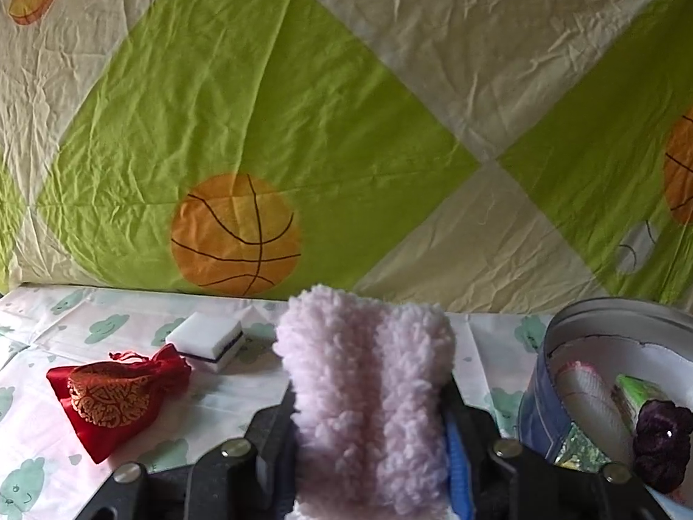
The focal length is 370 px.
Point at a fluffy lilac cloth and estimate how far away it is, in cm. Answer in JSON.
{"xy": [364, 404], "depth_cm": 9.3}
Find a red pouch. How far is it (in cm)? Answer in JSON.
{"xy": [109, 395], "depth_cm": 20.8}
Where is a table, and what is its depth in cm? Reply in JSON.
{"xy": [78, 477], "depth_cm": 17.1}
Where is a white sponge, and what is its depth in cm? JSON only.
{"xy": [206, 340], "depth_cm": 29.9}
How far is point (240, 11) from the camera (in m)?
0.255
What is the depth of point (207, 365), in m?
0.295
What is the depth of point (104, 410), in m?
0.199
